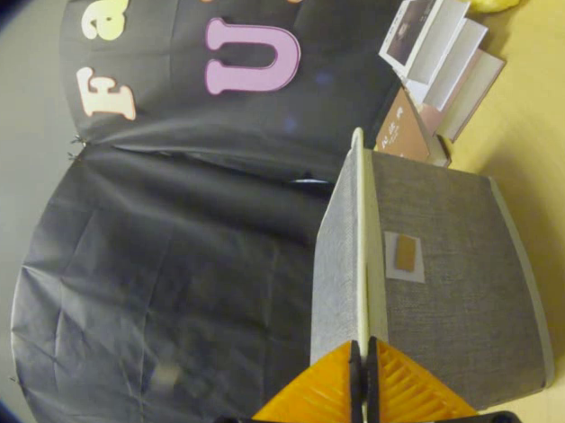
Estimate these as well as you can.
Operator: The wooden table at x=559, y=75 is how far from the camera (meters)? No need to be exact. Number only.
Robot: 0.18
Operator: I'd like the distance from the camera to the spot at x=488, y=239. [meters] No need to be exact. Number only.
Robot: 0.22
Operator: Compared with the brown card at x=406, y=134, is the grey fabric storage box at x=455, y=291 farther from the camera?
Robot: no
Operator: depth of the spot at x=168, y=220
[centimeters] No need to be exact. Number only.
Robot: 103
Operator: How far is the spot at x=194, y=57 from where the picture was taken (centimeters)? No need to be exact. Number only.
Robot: 82
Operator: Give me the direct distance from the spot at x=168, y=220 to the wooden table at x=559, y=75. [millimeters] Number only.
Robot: 1126
